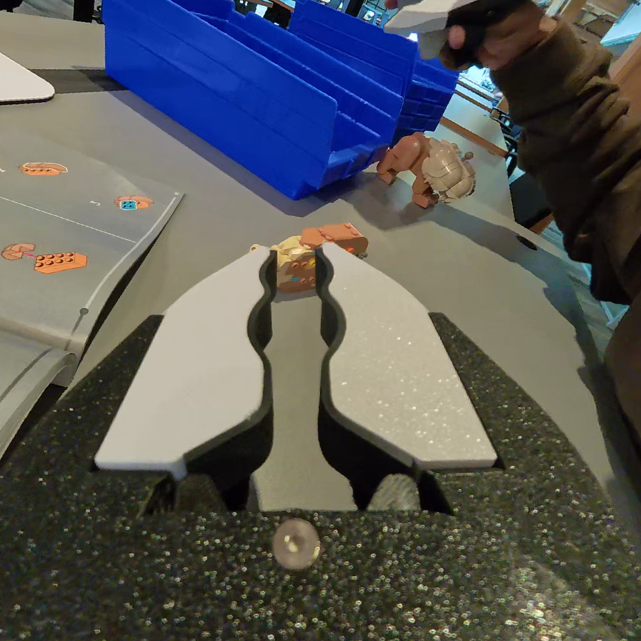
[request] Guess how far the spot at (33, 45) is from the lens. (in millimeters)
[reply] It's 367 mm away.
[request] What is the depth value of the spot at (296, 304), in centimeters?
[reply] That's 26.7 cm.
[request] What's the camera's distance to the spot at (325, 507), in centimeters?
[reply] I'd estimate 18.2 cm.
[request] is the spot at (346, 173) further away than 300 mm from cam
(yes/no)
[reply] Yes.
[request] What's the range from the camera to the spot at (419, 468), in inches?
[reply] 2.6 in.
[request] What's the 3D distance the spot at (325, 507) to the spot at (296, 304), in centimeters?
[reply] About 12.7 cm, straight-line.
